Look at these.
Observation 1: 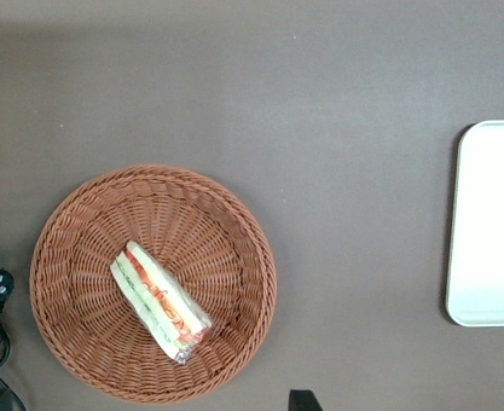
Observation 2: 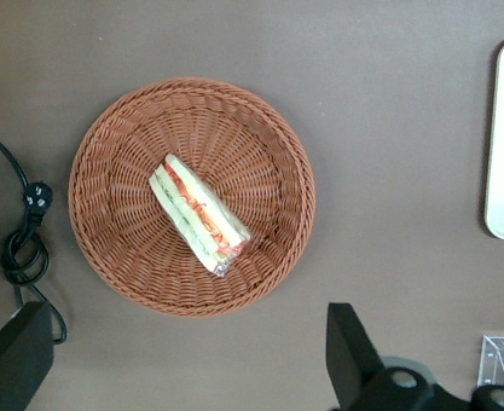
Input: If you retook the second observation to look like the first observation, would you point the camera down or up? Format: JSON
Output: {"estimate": "up"}
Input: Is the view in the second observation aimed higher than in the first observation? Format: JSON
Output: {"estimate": "no"}
